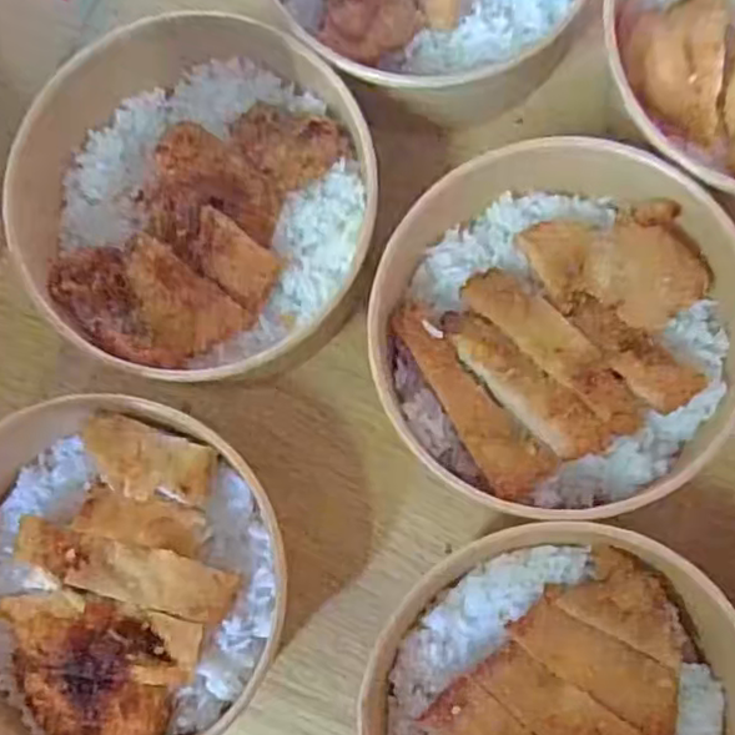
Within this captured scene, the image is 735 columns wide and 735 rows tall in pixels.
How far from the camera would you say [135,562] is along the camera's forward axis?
0.292m

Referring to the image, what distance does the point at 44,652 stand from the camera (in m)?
0.287

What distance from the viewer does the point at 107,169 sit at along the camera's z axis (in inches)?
14.14

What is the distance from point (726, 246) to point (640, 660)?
0.532ft

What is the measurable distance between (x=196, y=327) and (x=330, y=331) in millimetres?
57

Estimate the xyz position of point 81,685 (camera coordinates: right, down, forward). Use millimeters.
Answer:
(-112, 124, 280)

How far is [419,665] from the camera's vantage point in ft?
0.904

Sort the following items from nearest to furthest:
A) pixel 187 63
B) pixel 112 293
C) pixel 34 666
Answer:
pixel 34 666
pixel 112 293
pixel 187 63

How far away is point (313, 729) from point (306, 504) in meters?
0.097

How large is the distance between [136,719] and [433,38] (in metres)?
0.303

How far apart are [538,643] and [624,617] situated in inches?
1.34

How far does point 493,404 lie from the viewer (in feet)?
0.972

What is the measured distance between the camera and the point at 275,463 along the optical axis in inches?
13.25

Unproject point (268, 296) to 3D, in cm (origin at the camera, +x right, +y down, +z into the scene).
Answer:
(-4.0, -2.5, 33.4)

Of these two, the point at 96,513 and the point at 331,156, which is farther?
the point at 331,156

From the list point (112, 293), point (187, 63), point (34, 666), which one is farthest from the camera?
point (187, 63)

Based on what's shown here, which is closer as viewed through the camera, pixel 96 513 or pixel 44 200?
pixel 96 513

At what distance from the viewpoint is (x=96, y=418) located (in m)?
0.305

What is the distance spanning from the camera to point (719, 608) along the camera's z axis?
0.251 metres

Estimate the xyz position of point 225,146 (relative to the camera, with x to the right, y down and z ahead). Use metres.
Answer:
(-0.056, -0.083, 0.340)

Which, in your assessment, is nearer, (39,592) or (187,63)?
(39,592)

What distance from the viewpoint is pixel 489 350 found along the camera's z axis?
0.304 m

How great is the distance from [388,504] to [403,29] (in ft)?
0.644
